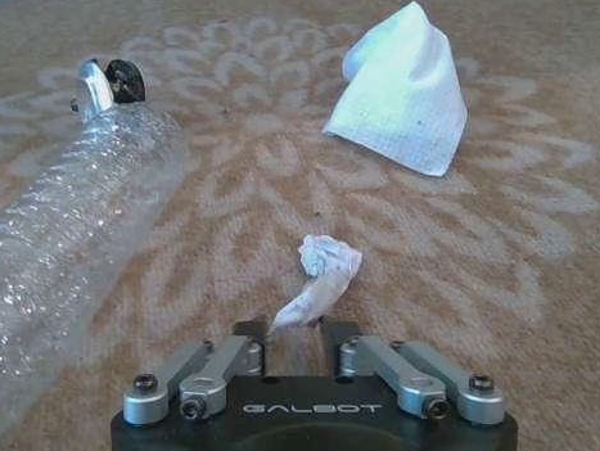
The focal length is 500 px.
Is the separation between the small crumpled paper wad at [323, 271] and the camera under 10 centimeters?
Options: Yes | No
No
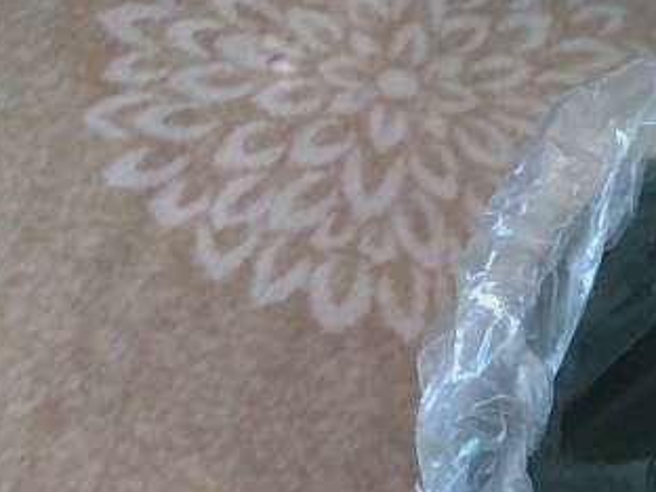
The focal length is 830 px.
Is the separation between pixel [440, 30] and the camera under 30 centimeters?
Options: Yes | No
No
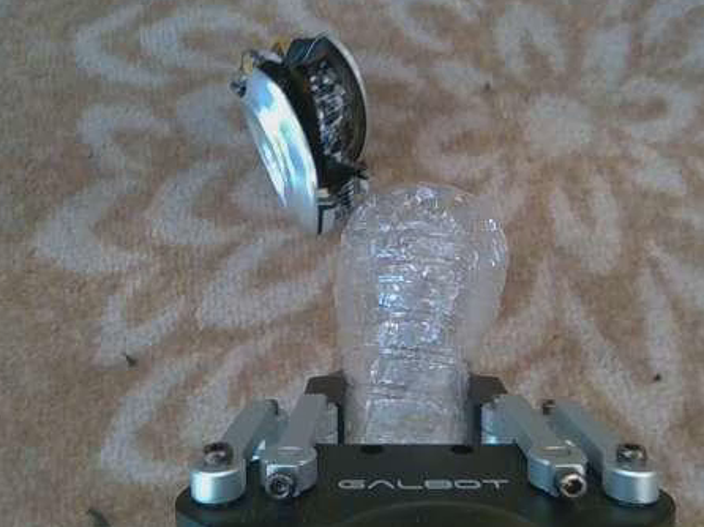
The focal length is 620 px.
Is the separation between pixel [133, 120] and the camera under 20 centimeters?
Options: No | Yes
No
